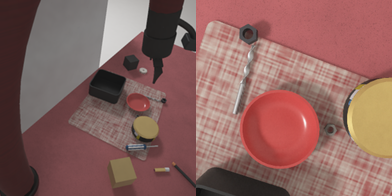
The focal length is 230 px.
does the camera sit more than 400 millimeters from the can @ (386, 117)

No

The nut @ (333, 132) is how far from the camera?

Around 272 millimeters

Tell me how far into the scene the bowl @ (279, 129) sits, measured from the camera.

Around 275 millimeters

